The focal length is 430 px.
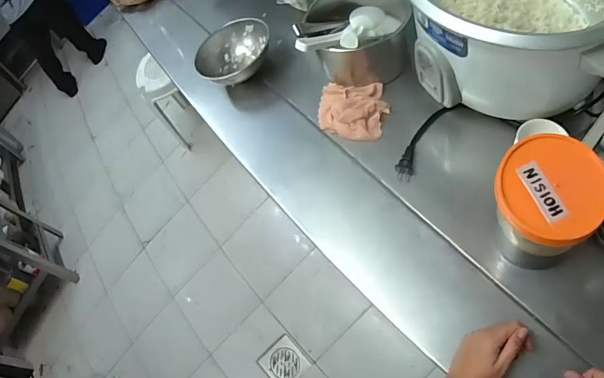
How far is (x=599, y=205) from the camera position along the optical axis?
398 millimetres

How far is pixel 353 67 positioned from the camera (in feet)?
2.485

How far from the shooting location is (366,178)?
27.33 inches

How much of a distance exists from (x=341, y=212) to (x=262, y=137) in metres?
0.246

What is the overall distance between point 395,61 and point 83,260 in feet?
5.950

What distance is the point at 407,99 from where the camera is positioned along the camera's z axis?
746 millimetres

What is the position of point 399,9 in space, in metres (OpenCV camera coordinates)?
(0.162, -0.330, 0.716)

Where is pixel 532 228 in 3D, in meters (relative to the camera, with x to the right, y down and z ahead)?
(0.256, 0.044, 0.424)

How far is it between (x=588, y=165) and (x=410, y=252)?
28.6 centimetres

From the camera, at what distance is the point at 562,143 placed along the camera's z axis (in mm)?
446

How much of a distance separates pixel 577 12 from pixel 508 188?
1.384 feet

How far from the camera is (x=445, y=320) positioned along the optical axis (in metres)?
0.554

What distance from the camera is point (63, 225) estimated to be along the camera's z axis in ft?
6.882

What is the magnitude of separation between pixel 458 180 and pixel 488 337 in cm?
31.3

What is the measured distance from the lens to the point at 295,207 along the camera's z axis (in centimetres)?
73.0

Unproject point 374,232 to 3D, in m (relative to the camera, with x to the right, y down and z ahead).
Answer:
(0.111, 0.067, 0.649)

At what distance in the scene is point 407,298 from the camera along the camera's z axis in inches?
23.01
